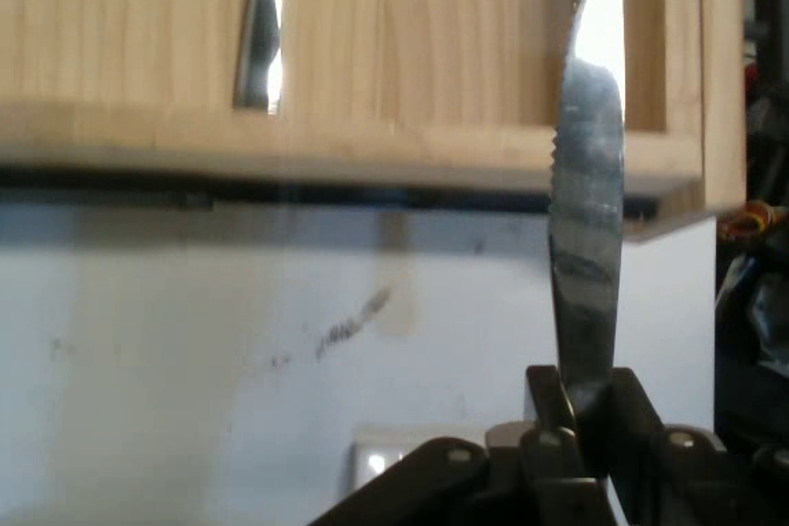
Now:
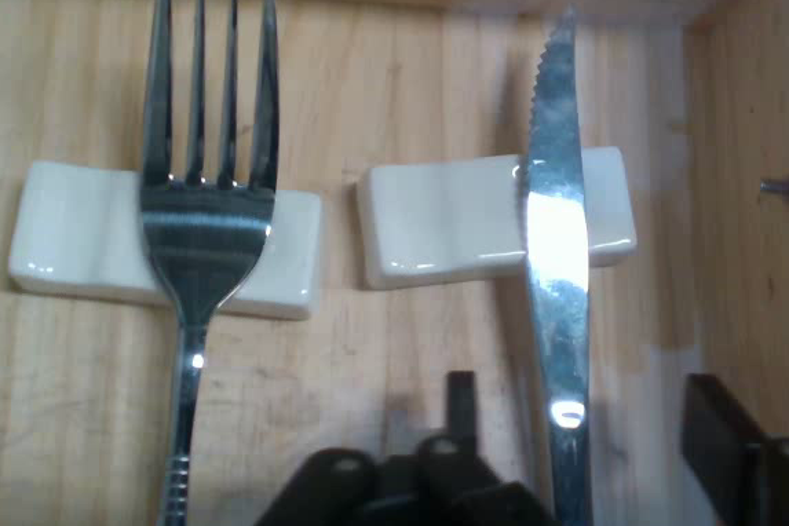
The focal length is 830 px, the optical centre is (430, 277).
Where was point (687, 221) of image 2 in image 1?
out of view
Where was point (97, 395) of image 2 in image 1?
out of view
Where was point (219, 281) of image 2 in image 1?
out of view
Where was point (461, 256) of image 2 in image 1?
out of view
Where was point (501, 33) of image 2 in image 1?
out of view
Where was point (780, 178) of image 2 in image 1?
out of view
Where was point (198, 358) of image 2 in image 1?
out of view
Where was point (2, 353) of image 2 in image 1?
out of view
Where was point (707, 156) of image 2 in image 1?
out of view
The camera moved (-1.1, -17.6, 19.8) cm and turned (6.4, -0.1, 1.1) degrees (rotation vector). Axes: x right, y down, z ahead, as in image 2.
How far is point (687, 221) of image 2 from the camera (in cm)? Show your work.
Same point in image 1: out of view, so can't triangulate
Depth by eye ≈ 25.6 cm
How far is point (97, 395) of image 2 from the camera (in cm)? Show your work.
Same point in image 1: out of view, so can't triangulate
Depth by eye ≈ 21.4 cm
